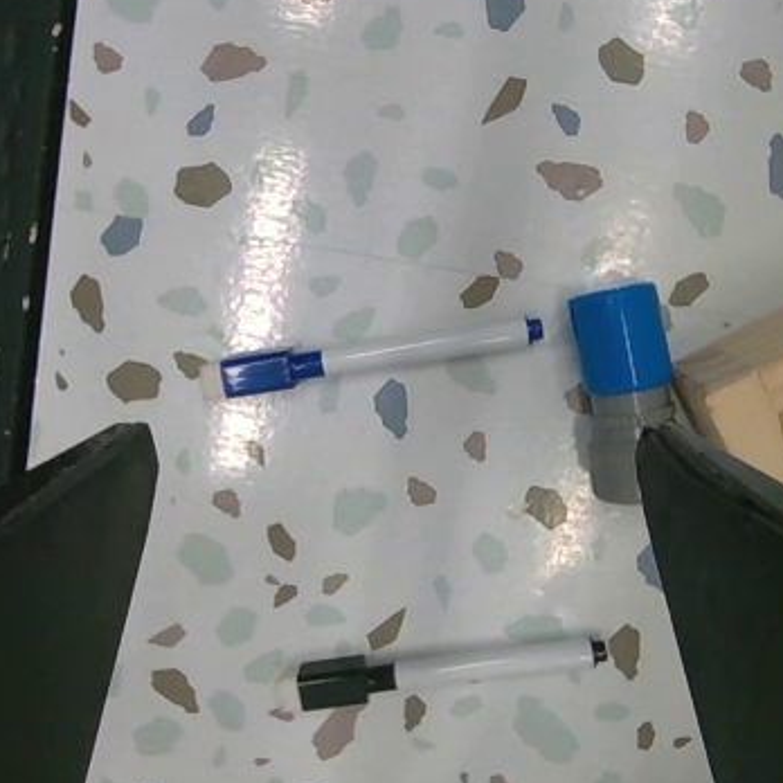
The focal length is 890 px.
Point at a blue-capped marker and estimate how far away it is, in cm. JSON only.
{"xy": [255, 372], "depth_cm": 28.8}
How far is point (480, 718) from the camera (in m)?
0.31
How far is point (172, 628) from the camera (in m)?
0.31
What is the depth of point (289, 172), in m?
0.29
